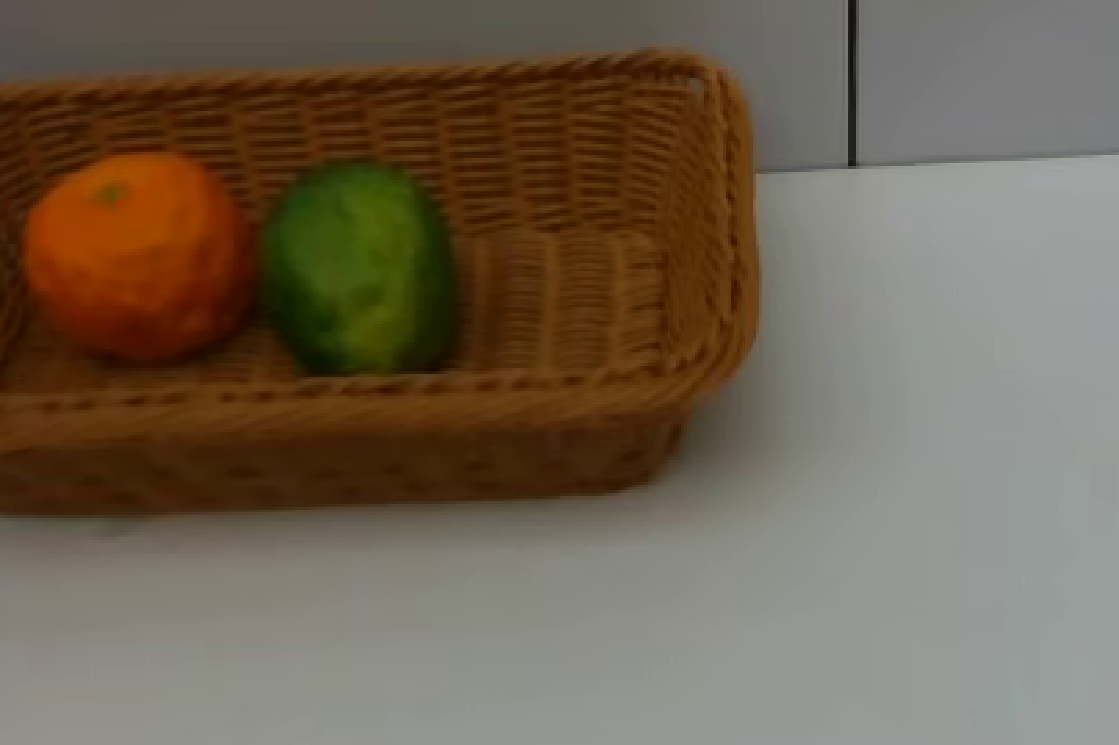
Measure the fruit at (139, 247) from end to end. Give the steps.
True size ≈ 6.8 cm
Opposite edges: (139, 153), (139, 361)
Apparent size = 361 − 153 = 208 px
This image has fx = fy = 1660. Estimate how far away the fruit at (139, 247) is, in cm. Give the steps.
Depth = focal length × true size / apparent size = 1660 × 6.8 / 208 = 54.3 cm
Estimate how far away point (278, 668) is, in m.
0.49
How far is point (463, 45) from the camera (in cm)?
60.6
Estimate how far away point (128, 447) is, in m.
0.49
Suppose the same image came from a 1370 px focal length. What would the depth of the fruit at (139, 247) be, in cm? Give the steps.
Depth = focal length × true size / apparent size = 1370 × 6.8 / 208 = 44.8 cm
